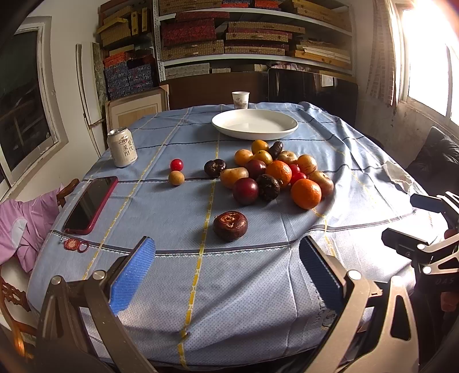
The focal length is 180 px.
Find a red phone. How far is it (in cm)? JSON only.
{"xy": [82, 219], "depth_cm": 23.6}
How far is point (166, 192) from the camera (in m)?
0.299
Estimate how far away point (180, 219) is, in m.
0.245
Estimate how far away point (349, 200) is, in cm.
25.6
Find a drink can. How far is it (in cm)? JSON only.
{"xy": [120, 141], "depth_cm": 34.5}
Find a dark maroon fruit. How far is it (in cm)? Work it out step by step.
Pixel: (230, 225)
Edge pixels: (215, 233), (245, 218)
Size in the image = √((245 − 215)² + (233 − 218)²) = 34 px
True size ≈ 4.0 cm
Distance = focal length × true size / size in the image = 180 × 4.0 / 34 = 21.2 cm
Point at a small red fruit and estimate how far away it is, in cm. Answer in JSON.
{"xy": [175, 165], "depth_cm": 34.0}
